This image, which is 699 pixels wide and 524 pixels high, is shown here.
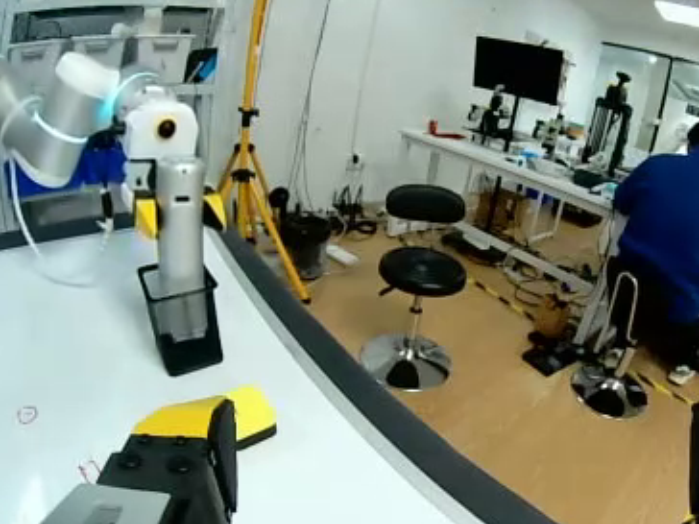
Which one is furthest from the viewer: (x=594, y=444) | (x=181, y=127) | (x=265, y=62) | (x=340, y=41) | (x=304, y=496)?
(x=340, y=41)

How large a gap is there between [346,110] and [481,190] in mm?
1592

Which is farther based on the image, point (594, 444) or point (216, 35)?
point (216, 35)

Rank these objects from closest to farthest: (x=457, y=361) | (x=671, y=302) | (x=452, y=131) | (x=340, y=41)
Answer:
(x=671, y=302)
(x=457, y=361)
(x=340, y=41)
(x=452, y=131)

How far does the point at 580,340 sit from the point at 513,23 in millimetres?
3343

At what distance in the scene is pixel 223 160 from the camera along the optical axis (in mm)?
2466

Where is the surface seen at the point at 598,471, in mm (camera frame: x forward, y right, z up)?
(1081, 801, -764)

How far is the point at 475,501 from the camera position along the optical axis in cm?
29.5

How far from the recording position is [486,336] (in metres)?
1.853

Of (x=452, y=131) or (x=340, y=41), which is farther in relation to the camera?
(x=452, y=131)

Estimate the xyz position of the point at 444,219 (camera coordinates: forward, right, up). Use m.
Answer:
(1.574, 0.376, 0.168)

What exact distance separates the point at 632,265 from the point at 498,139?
1.487 metres

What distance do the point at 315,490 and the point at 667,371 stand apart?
204.8cm

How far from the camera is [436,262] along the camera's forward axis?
1453 millimetres

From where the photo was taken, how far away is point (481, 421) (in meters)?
1.365

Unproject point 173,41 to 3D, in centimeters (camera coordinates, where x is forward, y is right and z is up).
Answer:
(155.0, -88.2, 95.4)

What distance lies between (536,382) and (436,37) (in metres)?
2.856

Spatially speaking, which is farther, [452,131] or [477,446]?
[452,131]

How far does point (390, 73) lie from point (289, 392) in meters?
3.023

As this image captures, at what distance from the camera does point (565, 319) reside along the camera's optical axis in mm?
1749

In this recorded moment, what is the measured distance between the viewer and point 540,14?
11.540 feet

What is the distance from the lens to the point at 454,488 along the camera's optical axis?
310 mm

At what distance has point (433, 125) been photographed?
2.454 meters
